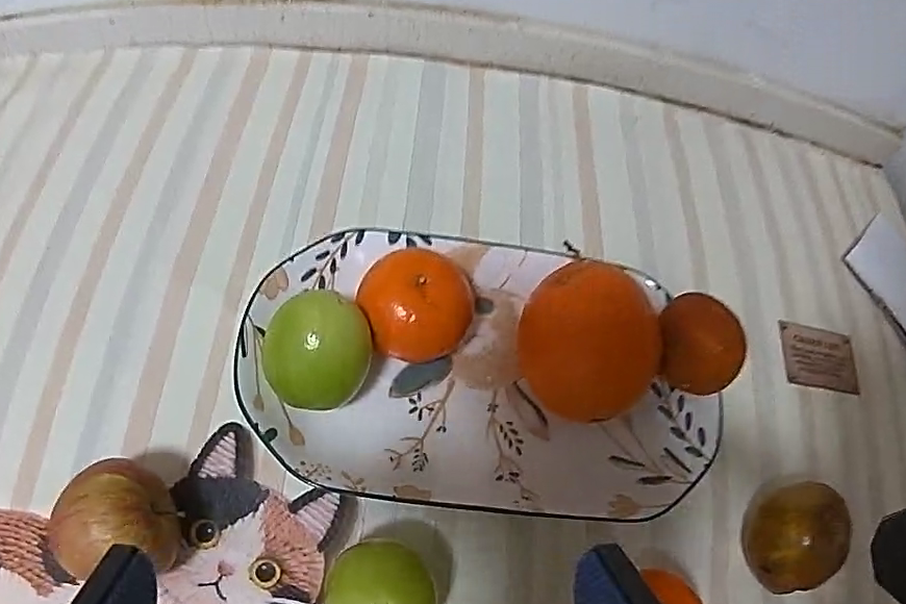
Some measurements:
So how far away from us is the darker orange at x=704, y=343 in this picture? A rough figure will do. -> About 30 cm from the camera.
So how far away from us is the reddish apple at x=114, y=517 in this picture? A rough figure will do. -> About 27 cm from the camera.
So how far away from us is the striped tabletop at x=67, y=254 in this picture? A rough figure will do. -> About 40 cm from the camera.
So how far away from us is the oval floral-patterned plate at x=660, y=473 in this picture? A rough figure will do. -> About 33 cm from the camera.
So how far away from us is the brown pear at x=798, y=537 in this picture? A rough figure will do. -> About 28 cm from the camera.
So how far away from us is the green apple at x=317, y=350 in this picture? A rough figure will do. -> About 31 cm from the camera.
